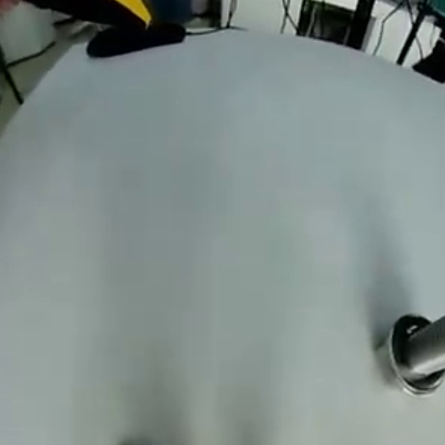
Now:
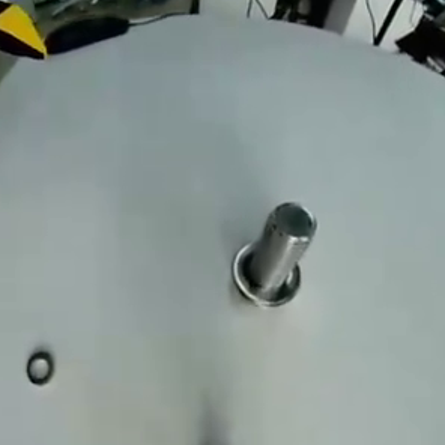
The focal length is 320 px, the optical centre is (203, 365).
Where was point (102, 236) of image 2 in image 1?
[212, 288]
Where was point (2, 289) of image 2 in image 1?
[64, 349]
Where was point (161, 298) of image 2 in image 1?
[298, 379]
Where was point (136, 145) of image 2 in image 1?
[234, 169]
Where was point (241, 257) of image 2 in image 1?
[393, 335]
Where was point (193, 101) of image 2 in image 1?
[287, 125]
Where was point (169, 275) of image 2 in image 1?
[304, 349]
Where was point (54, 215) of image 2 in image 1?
[137, 251]
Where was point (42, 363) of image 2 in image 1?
out of view
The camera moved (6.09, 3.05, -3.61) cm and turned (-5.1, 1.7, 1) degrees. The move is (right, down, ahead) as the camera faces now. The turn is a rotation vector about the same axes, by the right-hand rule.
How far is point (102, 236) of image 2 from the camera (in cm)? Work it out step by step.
In image 1: (212, 288)
Lens distortion: too large to triangulate
Estimated depth ≈ 17.8 cm
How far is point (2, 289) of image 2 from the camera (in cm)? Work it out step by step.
In image 1: (64, 349)
Lens distortion: too large to triangulate
Estimated depth ≈ 17.3 cm
